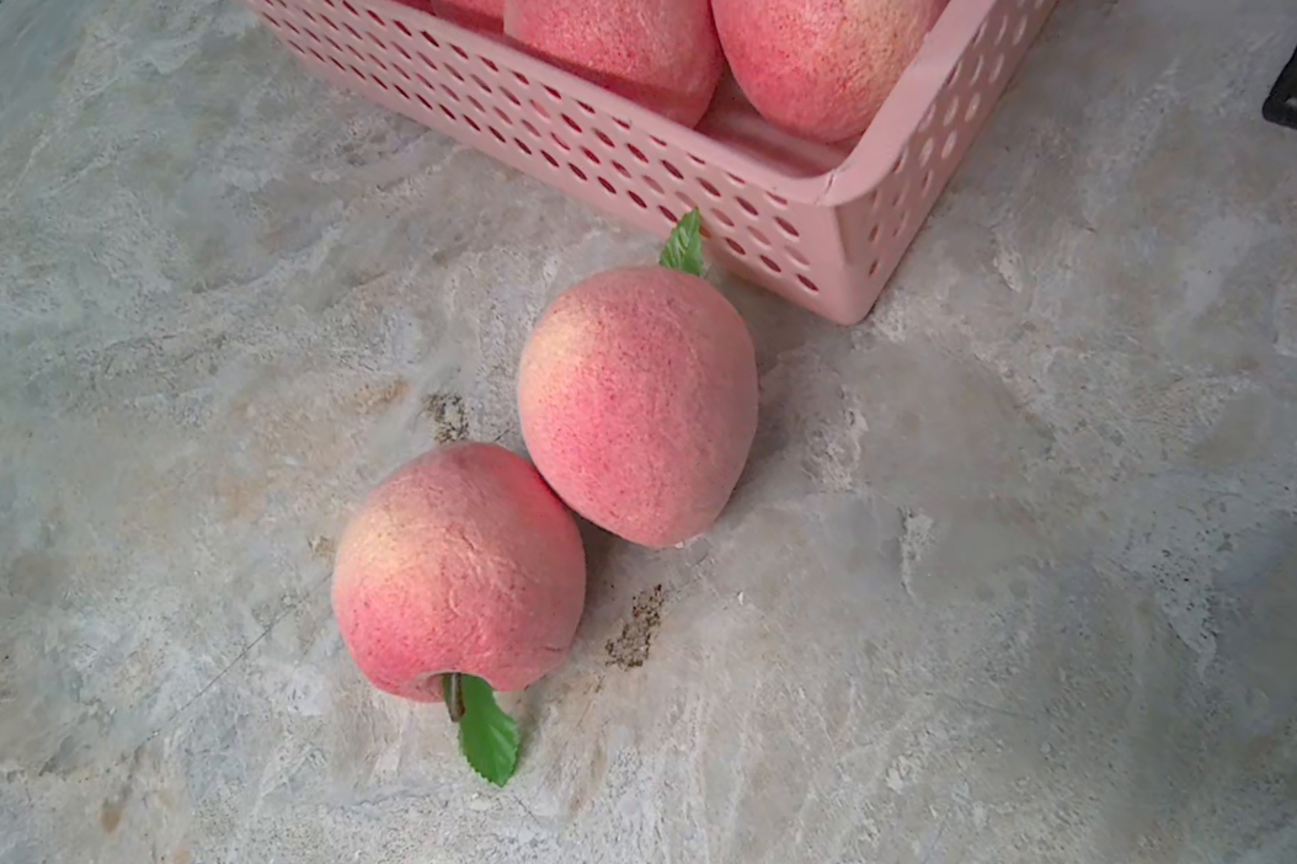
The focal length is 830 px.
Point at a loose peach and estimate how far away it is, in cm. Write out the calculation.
Pixel: (641, 404)
Endpoints: (581, 515), (699, 278)
Apparent span = sqrt((699 - 581)**2 + (515 - 278)**2) = 265 px
True span ~ 7.3 cm
Distance = focal length * true span / apparent span = 830 * 7.3 / 265 = 22.9 cm
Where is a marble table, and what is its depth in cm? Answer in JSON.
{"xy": [1146, 602], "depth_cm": 23.0}
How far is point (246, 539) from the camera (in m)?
0.337
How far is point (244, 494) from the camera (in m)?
0.345
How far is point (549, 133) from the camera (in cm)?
29.3
